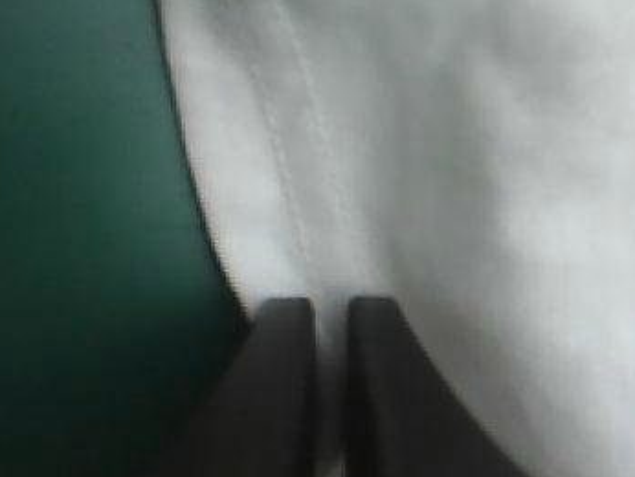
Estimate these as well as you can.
**Judging from the image, how far is point [224, 244] from the T-shirt at [575, 96]?**
approx. 4.7 cm

**At what distance from the camera does the T-shirt at [575, 96] appear?**
approx. 11.1 cm

**Distance of point [311, 140] from camera < 23 cm? Reply YES or NO.**
YES

**i need the depth for point [610, 8]**
approx. 11.2 cm

**Find how much deeper point [166, 188] is than point [377, 465] in this image.**
approx. 2.3 cm

**depth from camera for point [224, 244]**
approx. 11.1 cm

**Has point [608, 162] got more than 7 cm of space between it and the camera? Reply YES or NO.**
YES

